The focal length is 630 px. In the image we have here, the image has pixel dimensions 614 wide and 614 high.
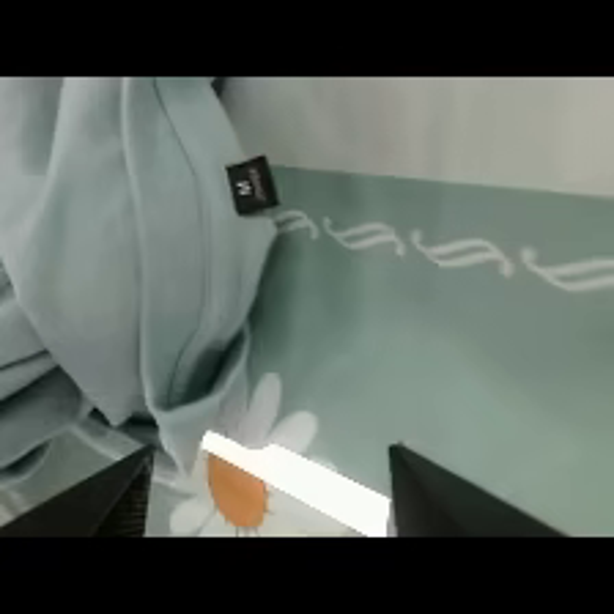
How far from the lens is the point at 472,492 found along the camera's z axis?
158 mm

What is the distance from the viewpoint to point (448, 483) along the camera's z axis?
164 millimetres

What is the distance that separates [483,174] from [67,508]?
0.469 ft

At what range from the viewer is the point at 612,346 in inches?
6.62

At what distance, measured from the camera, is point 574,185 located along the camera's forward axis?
16.6 centimetres

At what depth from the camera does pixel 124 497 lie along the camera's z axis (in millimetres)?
162

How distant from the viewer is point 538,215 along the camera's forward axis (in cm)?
17.3

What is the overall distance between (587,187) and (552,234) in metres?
0.014

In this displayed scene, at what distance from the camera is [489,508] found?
147 mm

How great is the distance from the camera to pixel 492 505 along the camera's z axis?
148 mm

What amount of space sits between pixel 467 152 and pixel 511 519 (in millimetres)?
103

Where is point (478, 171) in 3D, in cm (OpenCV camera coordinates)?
(6.1, -4.9, 18.1)

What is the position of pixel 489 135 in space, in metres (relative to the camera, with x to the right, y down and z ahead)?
(0.062, -0.058, 0.176)

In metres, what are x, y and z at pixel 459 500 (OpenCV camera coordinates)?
(0.047, 0.039, 0.152)

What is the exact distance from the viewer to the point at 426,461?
0.591 ft
